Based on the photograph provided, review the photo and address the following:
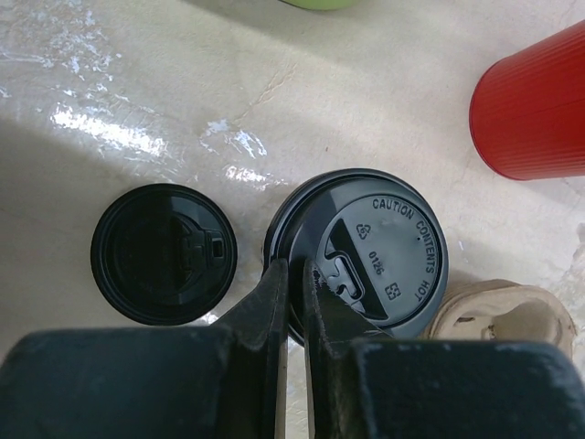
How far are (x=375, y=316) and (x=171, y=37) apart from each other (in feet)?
0.743

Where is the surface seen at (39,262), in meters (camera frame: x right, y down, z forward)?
(-0.174, 0.025, 0.238)

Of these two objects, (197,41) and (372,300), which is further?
(197,41)

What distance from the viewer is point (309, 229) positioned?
0.146m

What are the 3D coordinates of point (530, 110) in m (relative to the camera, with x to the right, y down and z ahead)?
(0.156, -0.077, 0.239)

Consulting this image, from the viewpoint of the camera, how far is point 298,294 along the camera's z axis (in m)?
0.145

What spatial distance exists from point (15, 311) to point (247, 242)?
0.160m

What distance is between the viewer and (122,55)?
24.0 centimetres

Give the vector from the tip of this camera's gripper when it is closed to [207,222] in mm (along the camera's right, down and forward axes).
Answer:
(-61, -20, 96)

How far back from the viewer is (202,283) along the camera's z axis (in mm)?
246

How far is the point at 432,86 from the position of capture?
0.288 meters

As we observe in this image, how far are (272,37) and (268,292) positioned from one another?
0.219 metres

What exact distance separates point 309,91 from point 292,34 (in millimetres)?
43

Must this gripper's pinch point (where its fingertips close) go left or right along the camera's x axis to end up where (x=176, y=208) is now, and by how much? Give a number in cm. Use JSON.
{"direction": "left", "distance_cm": 8.1}

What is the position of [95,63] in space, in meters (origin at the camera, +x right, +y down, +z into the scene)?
(-0.136, -0.108, 0.237)

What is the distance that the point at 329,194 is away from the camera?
0.149 metres

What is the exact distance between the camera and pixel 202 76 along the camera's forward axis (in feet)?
0.825

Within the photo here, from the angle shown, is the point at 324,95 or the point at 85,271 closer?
the point at 85,271

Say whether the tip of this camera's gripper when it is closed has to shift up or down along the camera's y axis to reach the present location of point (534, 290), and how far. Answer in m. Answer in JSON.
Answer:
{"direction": "down", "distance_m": 0.027}

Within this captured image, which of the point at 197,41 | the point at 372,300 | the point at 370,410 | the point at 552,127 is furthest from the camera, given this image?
the point at 197,41

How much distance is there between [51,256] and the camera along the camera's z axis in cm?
23.9

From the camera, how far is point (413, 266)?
15.6 centimetres

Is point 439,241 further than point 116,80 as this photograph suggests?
No

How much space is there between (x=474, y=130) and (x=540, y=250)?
0.415ft

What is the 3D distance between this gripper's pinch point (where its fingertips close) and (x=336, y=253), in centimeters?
1.8

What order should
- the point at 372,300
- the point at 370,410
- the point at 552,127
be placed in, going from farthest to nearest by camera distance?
1. the point at 552,127
2. the point at 372,300
3. the point at 370,410

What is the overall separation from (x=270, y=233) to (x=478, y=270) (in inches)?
8.96
